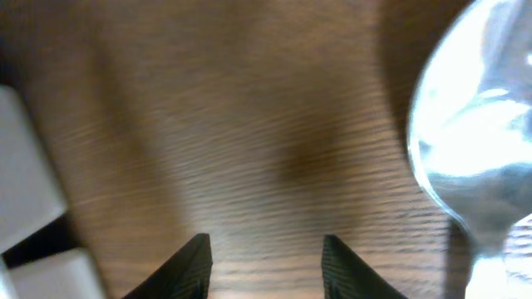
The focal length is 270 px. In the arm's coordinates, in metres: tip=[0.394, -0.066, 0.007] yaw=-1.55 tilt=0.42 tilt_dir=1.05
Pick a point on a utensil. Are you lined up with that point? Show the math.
Utensil: at (470, 125)
Spot straight below the gripper: (277, 226)
Gap right in the image: about 0.058 m
Gap up in the image: about 0.045 m
Image right, in the arm's axes = (cos(yaw), sin(yaw)) = (cos(-1.55), sin(-1.55)) = (0.021, -1.000)
Image up, in the arm's axes = (-sin(yaw), cos(yaw)) = (1.000, 0.021)
Move = gap right * image right + gap up * image up = 0.058 * (0.021, -1.000) + 0.045 * (1.000, 0.021) = (0.046, -0.057) m
Goal = tip + move = (0.394, -0.066) + (0.046, -0.057) = (0.440, -0.123) m
Length of the move = sqrt(0.046^2 + (-0.057)^2) = 0.073 m
Lined up (within 0.02 m)? 0.073 >= 0.02, so no
